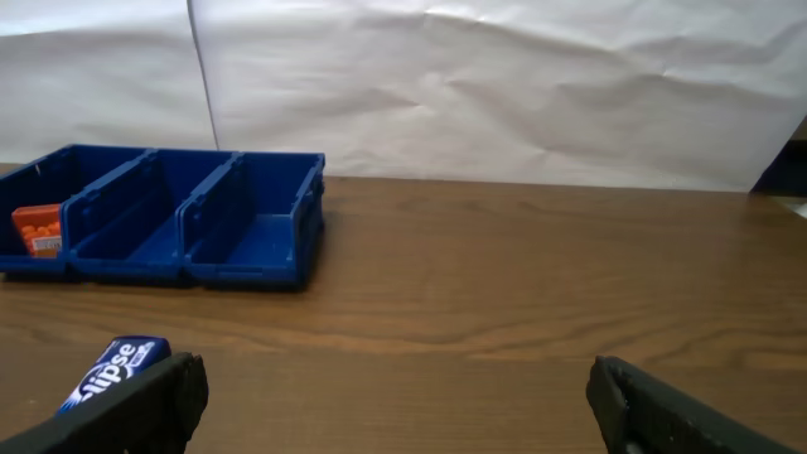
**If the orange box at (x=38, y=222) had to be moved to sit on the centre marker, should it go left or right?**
right

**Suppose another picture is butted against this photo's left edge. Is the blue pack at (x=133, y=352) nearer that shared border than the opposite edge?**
yes

